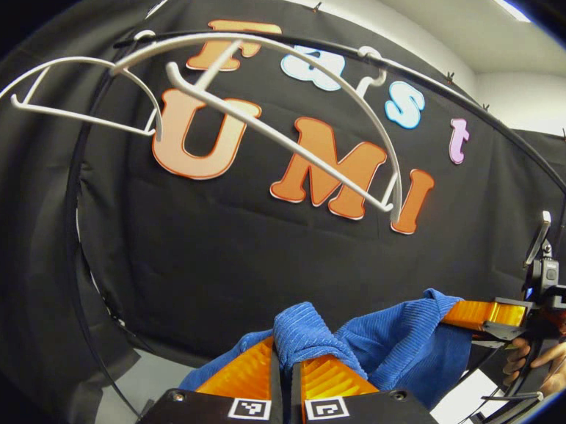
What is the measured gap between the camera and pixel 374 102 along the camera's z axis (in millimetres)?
741

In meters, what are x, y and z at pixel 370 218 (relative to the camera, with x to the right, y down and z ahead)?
(0.317, 0.024, 0.811)

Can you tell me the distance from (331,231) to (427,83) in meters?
0.643

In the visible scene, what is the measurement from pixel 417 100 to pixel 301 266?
2.972ft

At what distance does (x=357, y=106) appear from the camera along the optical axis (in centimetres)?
72.0

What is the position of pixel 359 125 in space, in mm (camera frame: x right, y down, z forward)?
(262, -343, 737)

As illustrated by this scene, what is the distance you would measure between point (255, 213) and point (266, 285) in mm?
301

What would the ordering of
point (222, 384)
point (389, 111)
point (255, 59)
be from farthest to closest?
point (389, 111)
point (255, 59)
point (222, 384)

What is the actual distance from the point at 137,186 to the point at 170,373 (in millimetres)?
960

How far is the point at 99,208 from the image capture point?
0.651m

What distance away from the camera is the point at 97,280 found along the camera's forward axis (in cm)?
65.5

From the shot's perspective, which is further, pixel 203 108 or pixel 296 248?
pixel 296 248

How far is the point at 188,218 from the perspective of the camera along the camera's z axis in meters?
0.728

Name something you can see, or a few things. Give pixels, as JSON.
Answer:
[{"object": "blue cloth", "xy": [401, 341]}, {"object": "bare hangers", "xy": [260, 110]}]

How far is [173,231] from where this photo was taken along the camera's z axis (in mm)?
734

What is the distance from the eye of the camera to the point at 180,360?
2.709 ft

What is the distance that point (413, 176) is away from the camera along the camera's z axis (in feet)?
2.704

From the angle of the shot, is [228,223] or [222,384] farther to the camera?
[228,223]
